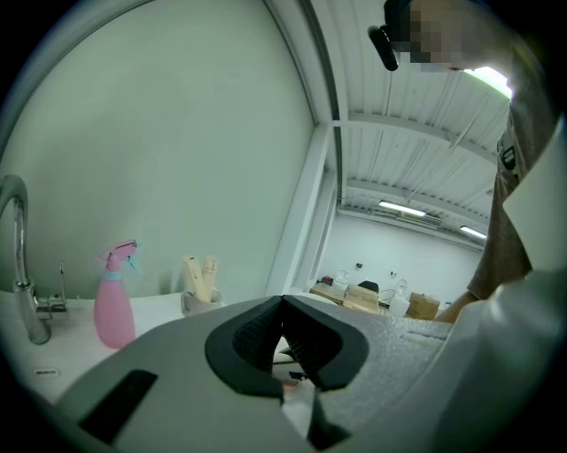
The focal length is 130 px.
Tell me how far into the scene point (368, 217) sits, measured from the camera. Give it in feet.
Approx. 12.1 ft
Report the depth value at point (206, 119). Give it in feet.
Approx. 1.2 ft
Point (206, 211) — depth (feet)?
Approx. 1.6 ft
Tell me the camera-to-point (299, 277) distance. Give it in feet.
Approx. 6.7 ft
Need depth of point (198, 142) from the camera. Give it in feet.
Approx. 1.3 ft
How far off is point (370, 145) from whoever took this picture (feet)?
Approx. 6.3 ft
